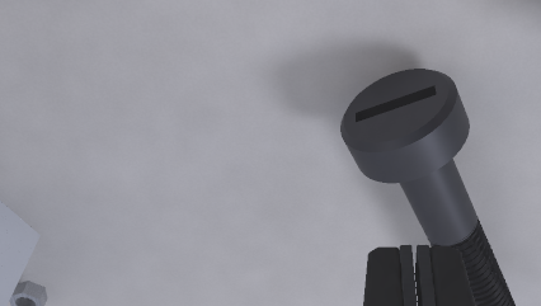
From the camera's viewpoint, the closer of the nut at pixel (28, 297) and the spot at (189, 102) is the spot at (189, 102).
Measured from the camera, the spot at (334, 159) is 241 millimeters away.
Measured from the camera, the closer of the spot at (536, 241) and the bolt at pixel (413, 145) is the bolt at pixel (413, 145).
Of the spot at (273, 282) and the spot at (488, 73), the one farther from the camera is the spot at (273, 282).
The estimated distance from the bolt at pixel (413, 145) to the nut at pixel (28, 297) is 189 millimeters.
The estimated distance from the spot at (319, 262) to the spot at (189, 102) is 91 millimeters.
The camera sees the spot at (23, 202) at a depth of 268 millimeters.
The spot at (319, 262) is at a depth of 277 millimeters.
